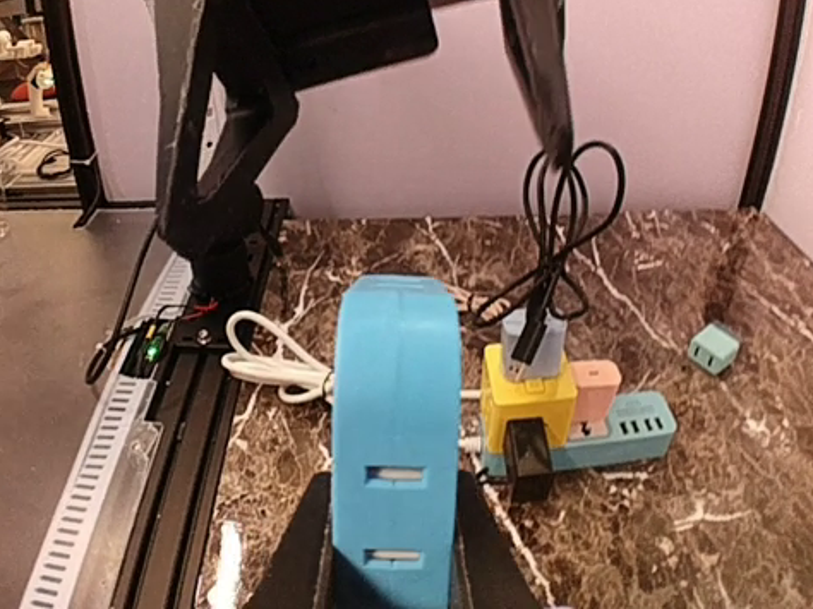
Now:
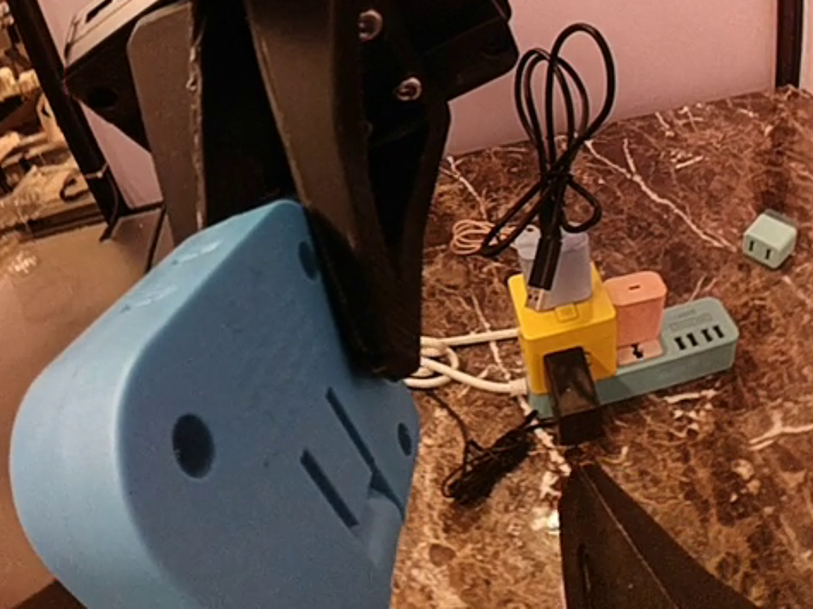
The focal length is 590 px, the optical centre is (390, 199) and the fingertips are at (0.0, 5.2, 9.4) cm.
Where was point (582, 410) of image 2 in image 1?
[537, 474]
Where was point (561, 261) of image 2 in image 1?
[543, 342]
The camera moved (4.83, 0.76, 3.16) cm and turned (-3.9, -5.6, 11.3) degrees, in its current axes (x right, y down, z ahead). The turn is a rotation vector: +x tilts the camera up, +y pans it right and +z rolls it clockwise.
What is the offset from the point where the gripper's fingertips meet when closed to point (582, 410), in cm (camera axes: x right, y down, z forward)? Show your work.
Match in image 1: (537, 474)
Lens distortion: too large to triangulate
Depth by eye ≈ 30.6 cm
Right of the camera ≈ 10.8 cm
Down from the camera ≈ 11.9 cm
From the fingertips = (right, down, depth) - fingertips = (10.8, 11.9, 30.6) - (0.0, 5.2, 9.4) = (10.8, 6.7, 21.2) cm
Would the fingertips close on that exact spot? no
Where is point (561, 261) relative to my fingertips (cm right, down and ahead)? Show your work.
Match in image 1: (543, 342)
Lens distortion: small
Corrected for the turn = (543, 342) rotated by (3.9, 5.6, -11.3) degrees = (626, 265)
Shift in x = 626 - 561 = 65 px
Pixels from centre = 626 - 390 = 236 px
Depth = (focal length * move right - pixels from centre * move ahead) / shift = (590 * 4.83 - 236 * 3.16) / 65 = (2849.7 - 745.76) / 65 = 2103.94 / 65 = 32.4 cm
Right of the camera ≈ 9.7 cm
Down from the camera ≈ 3.5 cm
From the fingertips = (right, down, depth) - fingertips = (9.7, 3.5, 32.4) - (0.0, 5.2, 9.4) = (9.7, -1.7, 23.0) cm
Would the fingertips close on that exact spot? no
